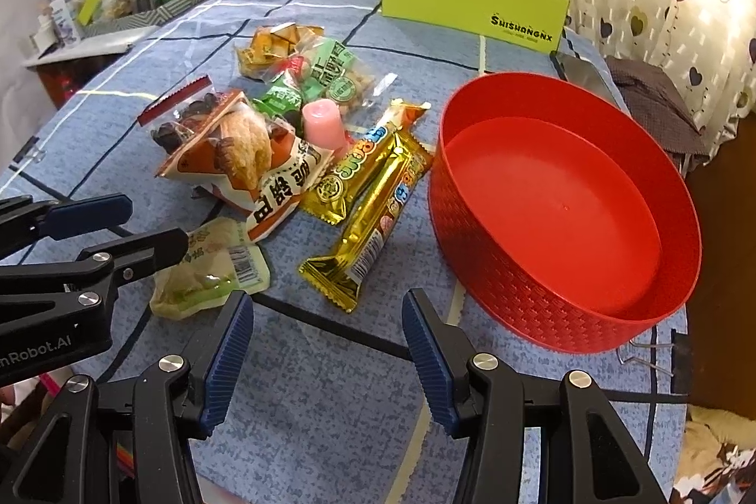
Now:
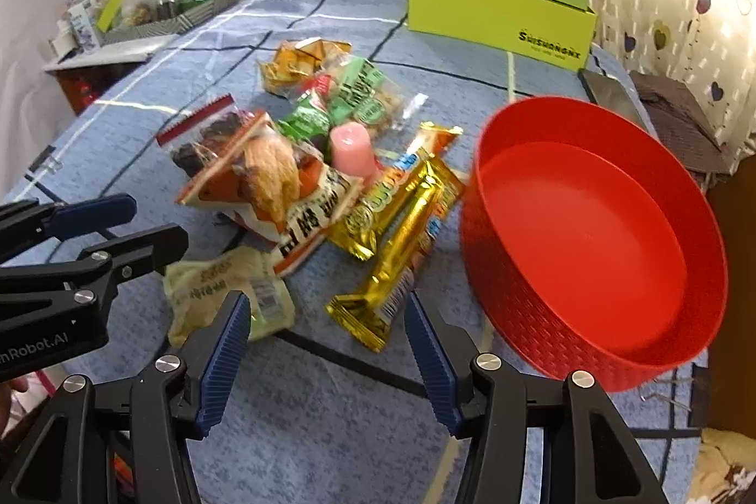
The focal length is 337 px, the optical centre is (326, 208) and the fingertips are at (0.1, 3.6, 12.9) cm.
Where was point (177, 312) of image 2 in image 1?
[158, 281]
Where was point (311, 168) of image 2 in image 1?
[284, 139]
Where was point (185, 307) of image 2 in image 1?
[165, 276]
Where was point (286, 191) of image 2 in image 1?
[259, 159]
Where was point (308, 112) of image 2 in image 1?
[281, 91]
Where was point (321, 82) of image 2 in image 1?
[294, 63]
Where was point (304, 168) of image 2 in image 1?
[277, 138]
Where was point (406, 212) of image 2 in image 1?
[375, 181]
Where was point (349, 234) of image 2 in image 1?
[321, 202]
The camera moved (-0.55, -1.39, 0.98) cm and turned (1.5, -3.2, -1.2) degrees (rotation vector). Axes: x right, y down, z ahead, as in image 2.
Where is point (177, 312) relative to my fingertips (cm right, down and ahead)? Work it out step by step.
Match in image 1: (158, 281)
Lens distortion: too large to triangulate
Estimated depth ~ 17.3 cm
Right of the camera ~ -8.5 cm
Down from the camera ~ 5.9 cm
Offset = (right, down, depth) - fingertips = (-8.5, 5.9, 17.3) - (0.1, 3.6, 12.9) = (-8.6, 2.3, 4.4) cm
Would closing now pinch that exact spot? no
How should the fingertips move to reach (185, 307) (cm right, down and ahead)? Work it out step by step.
Match in image 1: (165, 276)
Lens distortion: too large to triangulate
Estimated depth ~ 17.1 cm
Right of the camera ~ -7.9 cm
Down from the camera ~ 5.5 cm
Offset = (right, down, depth) - fingertips = (-7.9, 5.5, 17.1) - (0.1, 3.6, 12.9) = (-8.0, 1.9, 4.2) cm
Would closing now pinch that exact spot? no
